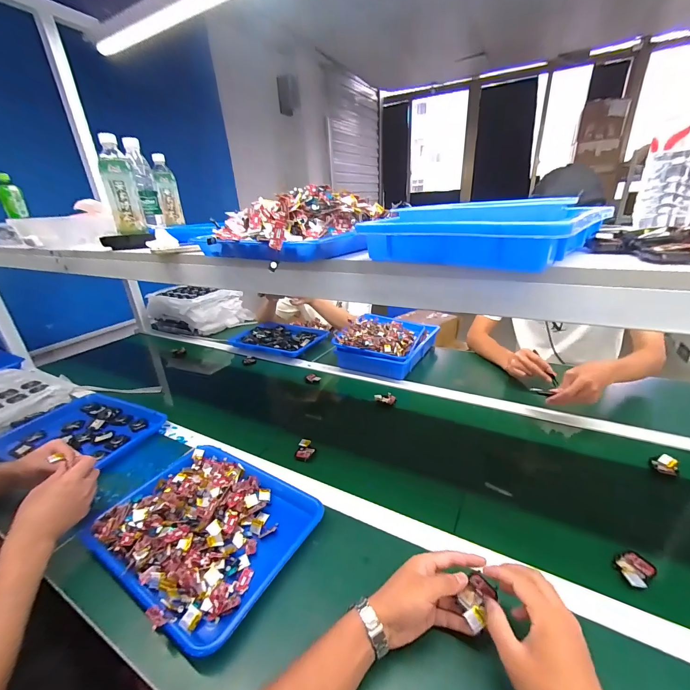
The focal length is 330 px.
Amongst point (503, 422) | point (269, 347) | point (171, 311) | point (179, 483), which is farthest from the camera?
point (171, 311)

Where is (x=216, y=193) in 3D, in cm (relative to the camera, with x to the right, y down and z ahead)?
(-68.9, -80.8, 181.0)

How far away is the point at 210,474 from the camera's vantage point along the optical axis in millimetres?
619

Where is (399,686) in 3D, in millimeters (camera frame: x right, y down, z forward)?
(60, 373, 348)

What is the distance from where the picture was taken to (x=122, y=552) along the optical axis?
0.488 metres

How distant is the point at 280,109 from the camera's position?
235.2 cm

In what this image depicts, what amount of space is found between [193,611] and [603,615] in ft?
1.812

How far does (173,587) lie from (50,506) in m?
0.217

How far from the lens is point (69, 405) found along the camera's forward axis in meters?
0.854

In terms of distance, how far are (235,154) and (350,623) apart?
2434mm

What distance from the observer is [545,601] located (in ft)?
1.025

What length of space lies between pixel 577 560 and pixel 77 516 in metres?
0.739

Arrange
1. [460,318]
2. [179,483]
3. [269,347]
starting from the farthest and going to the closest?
[460,318]
[269,347]
[179,483]

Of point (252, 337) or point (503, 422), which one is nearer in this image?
point (503, 422)

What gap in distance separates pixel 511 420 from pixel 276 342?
0.777 meters

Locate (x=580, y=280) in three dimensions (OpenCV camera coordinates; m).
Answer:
(0.257, -0.070, 0.367)

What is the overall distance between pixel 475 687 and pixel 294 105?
9.794 ft

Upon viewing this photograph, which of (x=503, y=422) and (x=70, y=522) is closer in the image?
(x=70, y=522)

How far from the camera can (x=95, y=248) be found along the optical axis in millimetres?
750

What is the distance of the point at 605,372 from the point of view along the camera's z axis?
712mm

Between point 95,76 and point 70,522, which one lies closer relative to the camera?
point 70,522

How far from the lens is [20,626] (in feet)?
1.342

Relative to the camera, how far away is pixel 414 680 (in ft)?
1.154
